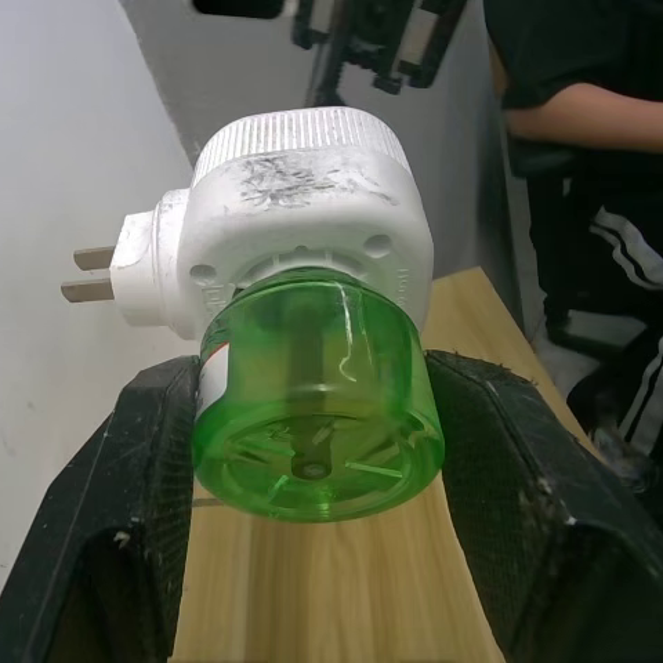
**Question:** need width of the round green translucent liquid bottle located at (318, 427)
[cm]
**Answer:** 3.5 centimetres

